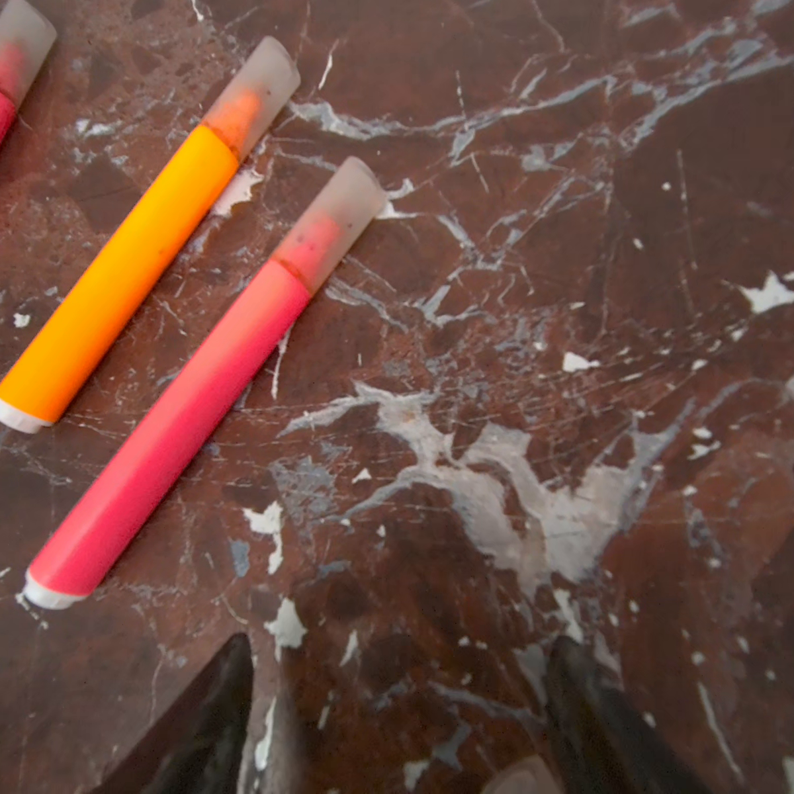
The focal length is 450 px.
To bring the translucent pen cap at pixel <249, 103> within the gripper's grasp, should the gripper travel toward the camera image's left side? Yes
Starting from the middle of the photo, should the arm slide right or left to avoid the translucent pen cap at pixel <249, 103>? Right
